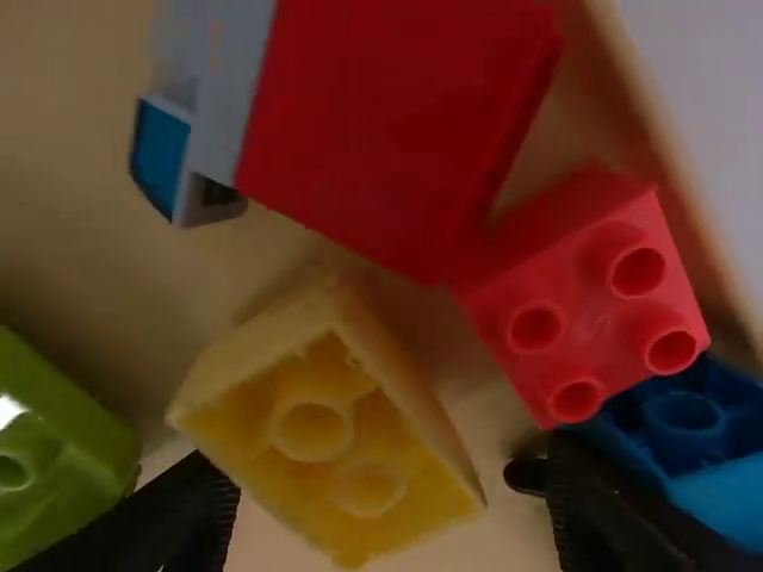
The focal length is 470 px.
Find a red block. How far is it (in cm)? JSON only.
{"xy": [584, 298], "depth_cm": 7.2}
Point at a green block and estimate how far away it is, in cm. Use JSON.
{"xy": [48, 452], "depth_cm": 8.1}
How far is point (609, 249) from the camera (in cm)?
6.8
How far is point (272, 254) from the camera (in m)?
0.090
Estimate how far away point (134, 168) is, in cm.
7.5
